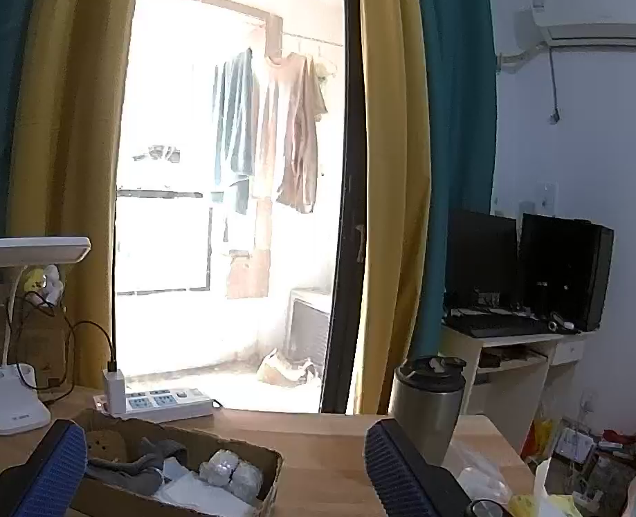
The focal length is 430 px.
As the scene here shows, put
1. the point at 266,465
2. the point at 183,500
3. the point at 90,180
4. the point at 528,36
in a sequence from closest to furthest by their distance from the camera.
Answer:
the point at 183,500
the point at 266,465
the point at 90,180
the point at 528,36

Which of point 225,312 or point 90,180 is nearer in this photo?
point 90,180

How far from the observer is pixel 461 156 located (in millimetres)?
1643

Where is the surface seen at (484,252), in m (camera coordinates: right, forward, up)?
(0.698, 1.694, 0.037)

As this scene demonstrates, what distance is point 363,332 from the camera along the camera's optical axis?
1.146 m

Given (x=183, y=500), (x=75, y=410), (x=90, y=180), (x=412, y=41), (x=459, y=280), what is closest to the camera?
(x=183, y=500)

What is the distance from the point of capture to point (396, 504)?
0.093 metres

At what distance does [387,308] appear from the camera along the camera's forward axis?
3.786 feet

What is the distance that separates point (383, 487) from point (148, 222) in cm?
180.4

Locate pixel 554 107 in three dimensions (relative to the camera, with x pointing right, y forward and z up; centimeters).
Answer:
(126.9, 189.1, 79.7)

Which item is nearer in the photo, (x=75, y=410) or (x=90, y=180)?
(x=75, y=410)

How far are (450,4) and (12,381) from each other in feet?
6.173

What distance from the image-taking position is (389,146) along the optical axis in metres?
1.117

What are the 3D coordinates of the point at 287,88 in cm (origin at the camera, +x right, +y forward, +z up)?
(-10.9, 183.4, 76.9)

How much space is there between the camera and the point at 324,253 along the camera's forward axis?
1905 mm

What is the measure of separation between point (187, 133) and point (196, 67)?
0.296m

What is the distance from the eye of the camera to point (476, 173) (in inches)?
65.69

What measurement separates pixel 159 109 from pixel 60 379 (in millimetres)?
1294

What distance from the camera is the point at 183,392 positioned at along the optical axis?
64.6 centimetres

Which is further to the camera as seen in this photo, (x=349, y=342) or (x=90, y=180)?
(x=349, y=342)

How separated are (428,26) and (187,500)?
4.455 feet

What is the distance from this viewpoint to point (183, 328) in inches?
76.25

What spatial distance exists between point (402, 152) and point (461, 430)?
734mm
